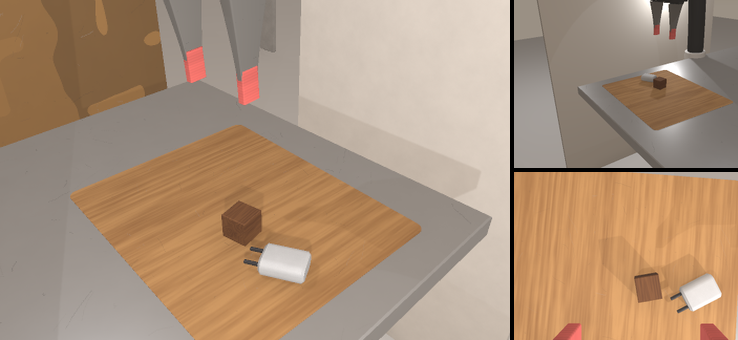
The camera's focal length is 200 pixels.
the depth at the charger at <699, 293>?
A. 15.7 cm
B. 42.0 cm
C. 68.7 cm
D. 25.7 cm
D.

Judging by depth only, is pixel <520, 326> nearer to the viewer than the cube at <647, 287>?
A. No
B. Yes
A.

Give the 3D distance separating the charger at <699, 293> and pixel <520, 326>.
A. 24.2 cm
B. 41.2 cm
A.

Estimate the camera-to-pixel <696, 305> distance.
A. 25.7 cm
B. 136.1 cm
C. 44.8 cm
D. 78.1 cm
A.

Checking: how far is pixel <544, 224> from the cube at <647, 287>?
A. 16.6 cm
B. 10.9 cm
A.

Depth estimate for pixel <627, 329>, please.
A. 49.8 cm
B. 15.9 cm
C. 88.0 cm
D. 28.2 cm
D.

